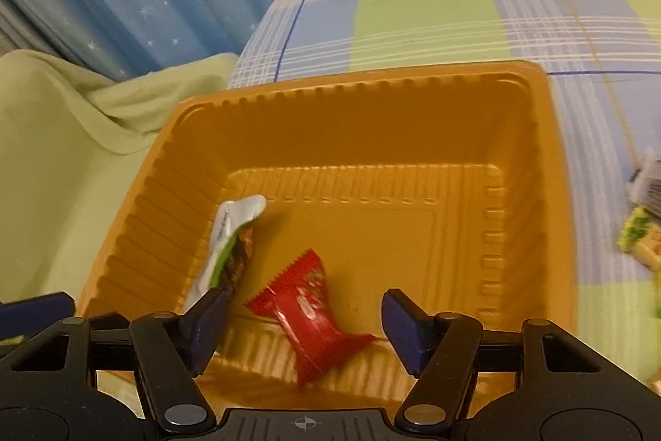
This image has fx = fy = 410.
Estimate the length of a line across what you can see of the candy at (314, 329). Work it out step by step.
True size: about 6.2 cm
Edges: (277, 276), (339, 365)
Size in pixels = sqrt((339 - 277)^2 + (365 - 276)^2) = 108 px
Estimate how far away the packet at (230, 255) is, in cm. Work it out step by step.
True size: about 2.9 cm
Edges: (208, 247), (247, 261)
Size in pixels = sqrt((247 - 208)^2 + (261 - 247)^2) = 41 px
Distance = focal length * true size / size in pixels = 410 * 2.9 / 41 = 29.0 cm
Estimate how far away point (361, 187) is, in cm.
28.0
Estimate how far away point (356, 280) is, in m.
0.244
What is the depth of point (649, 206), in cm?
17.5
